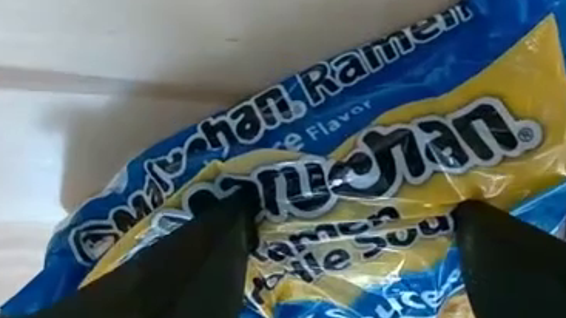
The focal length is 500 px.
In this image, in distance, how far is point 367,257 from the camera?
11.0 cm

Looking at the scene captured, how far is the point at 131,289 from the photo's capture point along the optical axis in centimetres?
6.6

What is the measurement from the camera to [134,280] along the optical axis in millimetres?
69

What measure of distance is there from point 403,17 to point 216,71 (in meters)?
0.042

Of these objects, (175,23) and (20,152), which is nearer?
(175,23)

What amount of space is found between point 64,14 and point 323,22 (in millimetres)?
51

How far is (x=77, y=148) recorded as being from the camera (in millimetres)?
122

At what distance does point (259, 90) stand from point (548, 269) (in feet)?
0.228

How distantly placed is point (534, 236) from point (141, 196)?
0.263 ft

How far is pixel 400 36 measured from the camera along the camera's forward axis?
0.343ft

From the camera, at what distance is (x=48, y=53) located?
10.0 cm

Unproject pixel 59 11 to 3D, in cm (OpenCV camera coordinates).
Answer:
(-4.2, -2.8, 9.3)

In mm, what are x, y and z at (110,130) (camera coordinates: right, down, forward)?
(-41, -7, 118)

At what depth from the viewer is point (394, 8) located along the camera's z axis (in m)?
0.103

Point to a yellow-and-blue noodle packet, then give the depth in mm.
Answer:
[346, 162], 101 mm

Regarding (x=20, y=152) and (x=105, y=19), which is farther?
(x=20, y=152)

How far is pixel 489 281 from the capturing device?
88 millimetres
